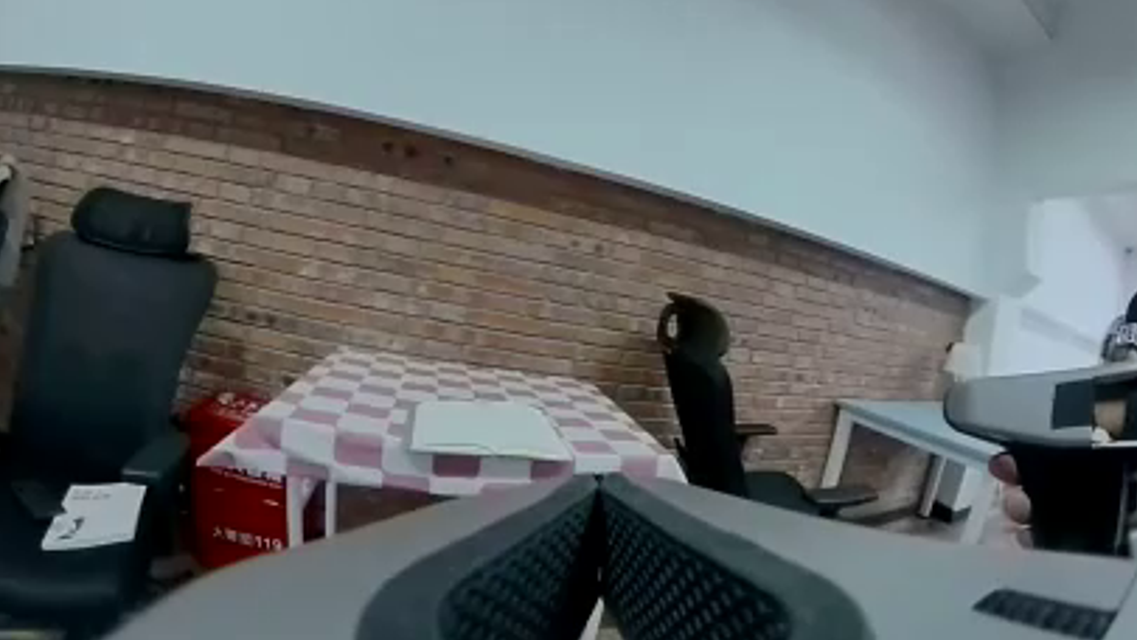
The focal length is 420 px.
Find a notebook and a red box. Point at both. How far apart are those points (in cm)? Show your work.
Notebook: at (487, 433), depth ≈ 74.8 cm
Red box: at (240, 478), depth ≈ 88.8 cm
Offset in the image plane ≈ 81.3 cm
Depth offset = 88.8 − 74.8 = 14.0 cm
Total distance = √(offset in the image plane² + depth offset²) = √(81.3² + 14.0²) = 82.5 cm
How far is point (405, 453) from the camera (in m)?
0.66
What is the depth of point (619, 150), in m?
1.29
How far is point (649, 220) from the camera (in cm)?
146.8
